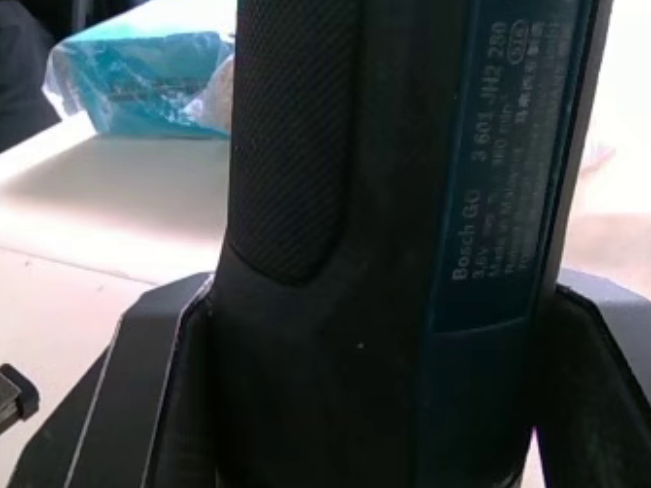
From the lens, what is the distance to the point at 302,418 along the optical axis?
0.075 metres

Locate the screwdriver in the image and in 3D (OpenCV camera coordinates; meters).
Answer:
[403, 154], at (0.006, -0.007, 0.064)

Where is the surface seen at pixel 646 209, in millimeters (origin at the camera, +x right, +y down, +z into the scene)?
(156, -17, 373)

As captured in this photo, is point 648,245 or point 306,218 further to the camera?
point 648,245

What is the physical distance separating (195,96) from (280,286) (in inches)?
20.87

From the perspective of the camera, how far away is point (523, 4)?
61mm

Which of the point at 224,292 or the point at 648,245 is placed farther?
the point at 648,245

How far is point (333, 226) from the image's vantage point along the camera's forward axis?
0.220 ft

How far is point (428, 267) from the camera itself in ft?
0.220

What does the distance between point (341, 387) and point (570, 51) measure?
0.036 m

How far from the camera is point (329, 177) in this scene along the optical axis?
0.066 metres

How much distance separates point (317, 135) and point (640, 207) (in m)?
0.347

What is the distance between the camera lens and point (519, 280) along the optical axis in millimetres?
71

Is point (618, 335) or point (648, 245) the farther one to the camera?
point (648, 245)

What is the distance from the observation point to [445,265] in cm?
6.7

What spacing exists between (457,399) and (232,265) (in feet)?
0.085

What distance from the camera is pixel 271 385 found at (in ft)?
0.248

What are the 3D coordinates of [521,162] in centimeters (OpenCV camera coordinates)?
(1.7, -0.7, 6.6)
